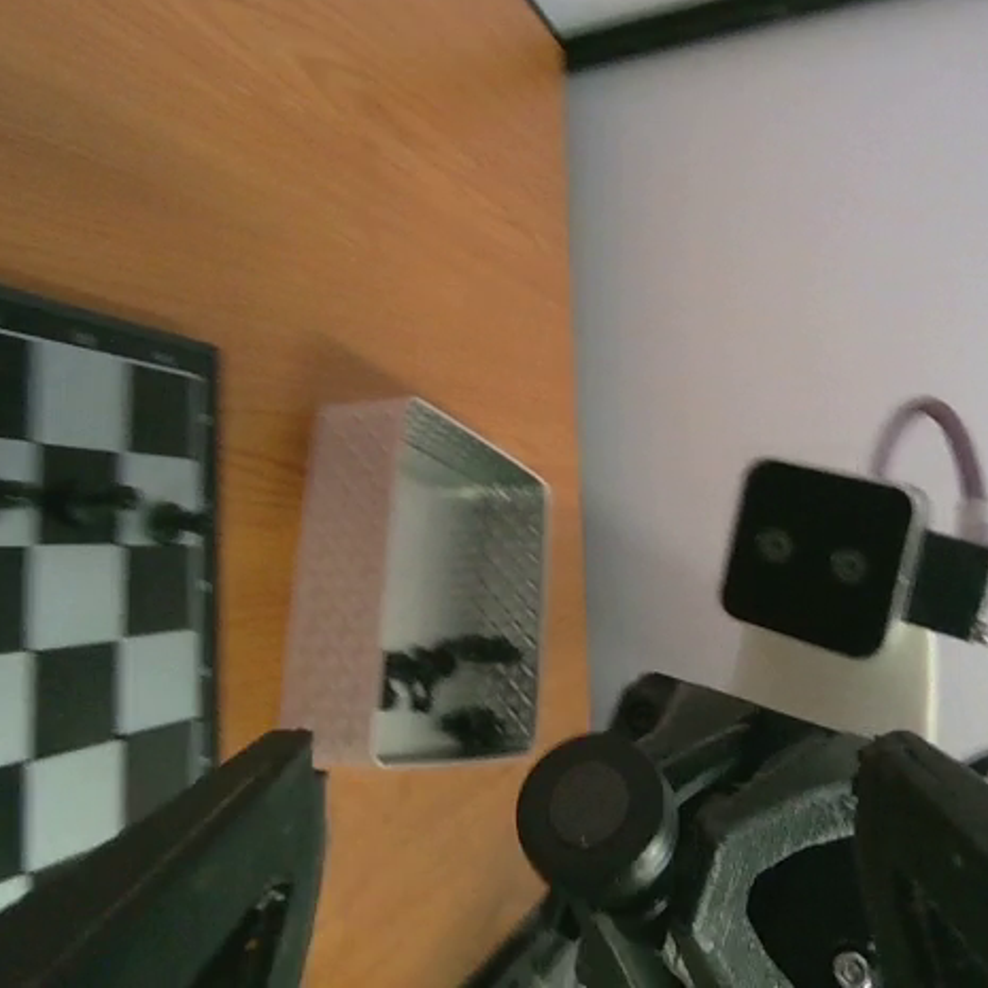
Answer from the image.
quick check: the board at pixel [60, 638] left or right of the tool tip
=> left
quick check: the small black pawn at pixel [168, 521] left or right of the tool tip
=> left
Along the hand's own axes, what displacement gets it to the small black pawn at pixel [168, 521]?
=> Left 15.0 cm, down 6.6 cm and forward 18.9 cm.
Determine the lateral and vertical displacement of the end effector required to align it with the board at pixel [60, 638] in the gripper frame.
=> Left 16.5 cm and down 8.1 cm.
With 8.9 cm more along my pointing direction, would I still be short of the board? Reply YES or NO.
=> YES.
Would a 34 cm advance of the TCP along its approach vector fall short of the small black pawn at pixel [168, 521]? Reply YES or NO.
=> NO.
